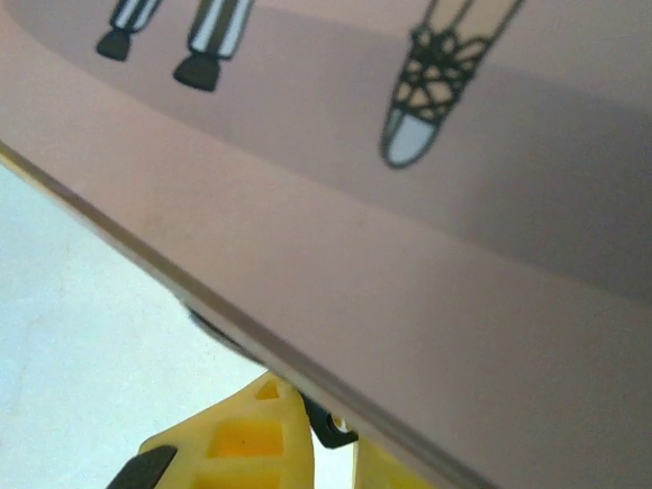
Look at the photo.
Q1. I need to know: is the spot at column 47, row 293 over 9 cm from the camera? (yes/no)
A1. yes

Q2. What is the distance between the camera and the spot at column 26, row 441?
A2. 18 cm

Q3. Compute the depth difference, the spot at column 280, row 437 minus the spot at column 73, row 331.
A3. -11 cm

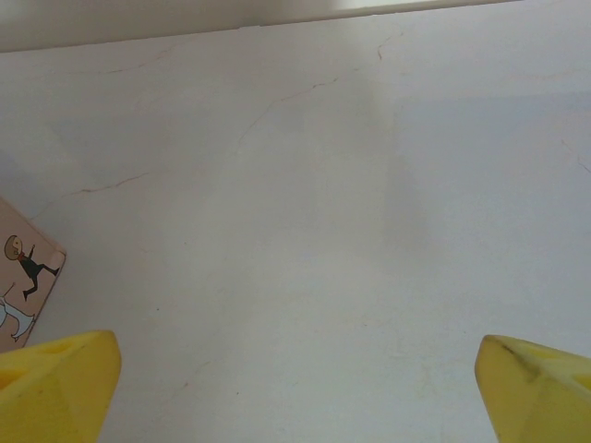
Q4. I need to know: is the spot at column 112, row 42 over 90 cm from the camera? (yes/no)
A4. no

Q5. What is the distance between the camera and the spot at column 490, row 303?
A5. 16 cm

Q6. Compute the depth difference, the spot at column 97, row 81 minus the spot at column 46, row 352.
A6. 28 cm

